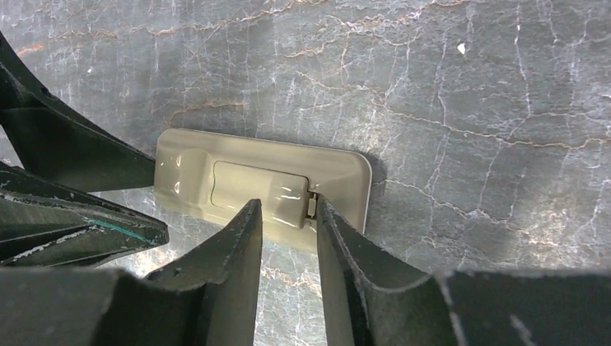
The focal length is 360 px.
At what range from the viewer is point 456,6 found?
147mm

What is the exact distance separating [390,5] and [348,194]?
87mm

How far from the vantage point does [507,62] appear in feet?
0.456

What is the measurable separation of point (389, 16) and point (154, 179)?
0.548 ft

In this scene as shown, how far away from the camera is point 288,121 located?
187 mm

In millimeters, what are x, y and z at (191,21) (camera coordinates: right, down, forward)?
(-72, -95, 218)

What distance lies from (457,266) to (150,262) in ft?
0.651

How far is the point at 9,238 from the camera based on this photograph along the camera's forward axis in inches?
5.99

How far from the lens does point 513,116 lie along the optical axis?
139mm

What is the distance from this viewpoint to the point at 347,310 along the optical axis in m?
0.068

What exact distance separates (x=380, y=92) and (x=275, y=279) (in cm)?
11.3

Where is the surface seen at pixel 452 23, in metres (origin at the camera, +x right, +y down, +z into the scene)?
(0.061, -0.062, 0.148)

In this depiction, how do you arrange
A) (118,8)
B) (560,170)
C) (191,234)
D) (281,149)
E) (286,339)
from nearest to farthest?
(560,170), (281,149), (286,339), (191,234), (118,8)

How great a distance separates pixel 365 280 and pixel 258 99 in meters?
0.145

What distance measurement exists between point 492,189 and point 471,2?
0.076 metres

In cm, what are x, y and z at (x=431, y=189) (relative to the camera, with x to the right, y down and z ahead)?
(5.4, 0.7, 15.5)

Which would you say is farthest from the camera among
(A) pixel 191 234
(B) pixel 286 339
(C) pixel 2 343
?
(A) pixel 191 234

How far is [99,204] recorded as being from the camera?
0.530 feet

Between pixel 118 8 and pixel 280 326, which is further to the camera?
pixel 118 8

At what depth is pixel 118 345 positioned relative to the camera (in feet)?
0.113

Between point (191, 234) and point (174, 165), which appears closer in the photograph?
point (174, 165)

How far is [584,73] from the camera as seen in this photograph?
0.128 m
